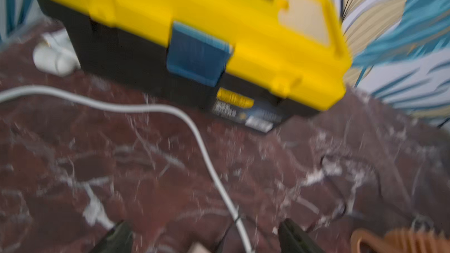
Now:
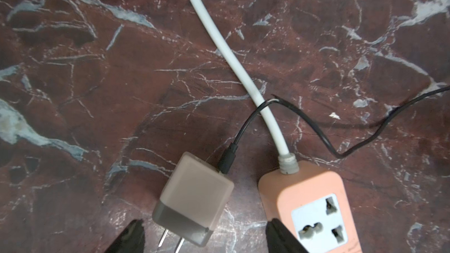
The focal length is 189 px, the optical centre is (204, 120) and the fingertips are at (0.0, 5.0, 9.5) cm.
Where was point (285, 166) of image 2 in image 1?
out of view
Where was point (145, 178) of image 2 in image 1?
out of view
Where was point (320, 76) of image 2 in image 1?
[265, 205]
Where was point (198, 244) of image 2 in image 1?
out of view
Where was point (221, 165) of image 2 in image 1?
out of view
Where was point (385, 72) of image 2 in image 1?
[298, 208]
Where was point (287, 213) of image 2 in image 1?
out of view
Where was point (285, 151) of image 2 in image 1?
[249, 248]
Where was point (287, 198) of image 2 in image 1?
out of view
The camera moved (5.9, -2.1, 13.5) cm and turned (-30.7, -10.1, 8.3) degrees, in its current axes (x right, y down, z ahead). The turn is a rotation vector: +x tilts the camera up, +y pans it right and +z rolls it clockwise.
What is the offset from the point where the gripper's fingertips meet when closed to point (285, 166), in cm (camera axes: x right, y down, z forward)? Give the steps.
Same point in image 1: out of view, so can't triangulate
Depth by eye ≈ 13.9 cm
Right of the camera ≈ 6.0 cm
Down from the camera ≈ 3.2 cm
Offset = (right, down, depth) - fingertips = (6.0, 3.2, 13.9) - (0.0, 5.0, 9.5) = (6.0, -1.8, 4.4) cm
Between the fingers? no
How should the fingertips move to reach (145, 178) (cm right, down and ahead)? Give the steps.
Same point in image 1: out of view, so can't triangulate
Depth by eye ≈ 14.4 cm
Right of the camera ≈ -4.5 cm
Down from the camera ≈ 4.2 cm
Offset = (right, down, depth) - fingertips = (-4.5, 4.2, 14.4) - (0.0, 5.0, 9.5) = (-4.5, -0.8, 4.9) cm
Between the fingers? no
